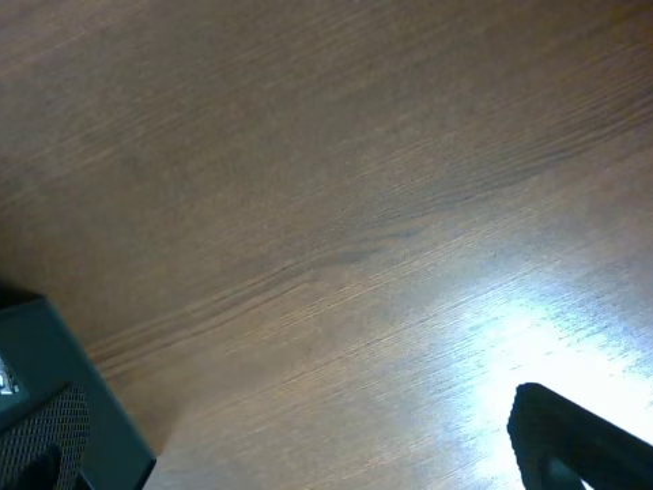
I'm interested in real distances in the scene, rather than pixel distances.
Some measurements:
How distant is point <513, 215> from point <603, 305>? 0.117 m
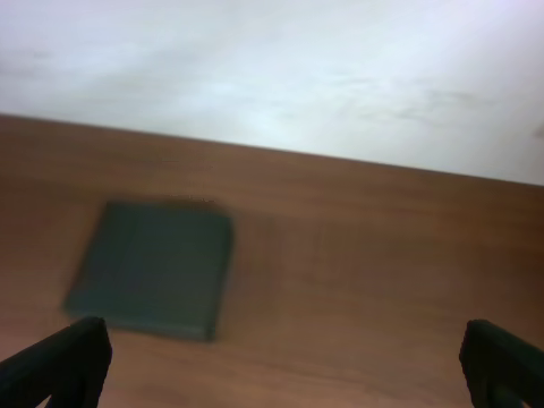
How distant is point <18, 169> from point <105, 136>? 0.173 m
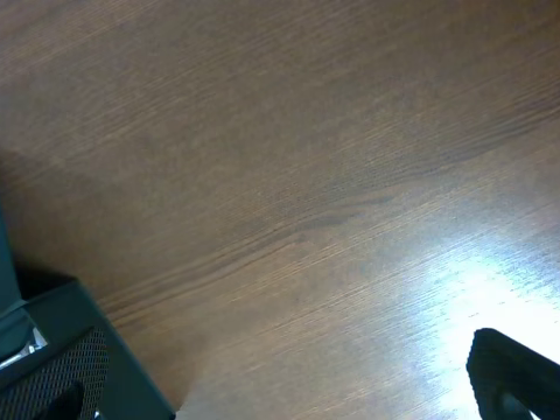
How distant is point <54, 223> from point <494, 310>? 0.470 m
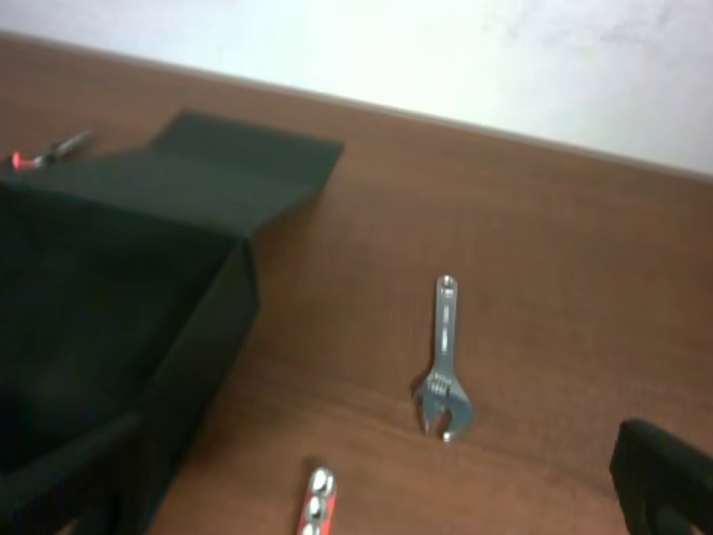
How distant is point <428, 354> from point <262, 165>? 0.279 m
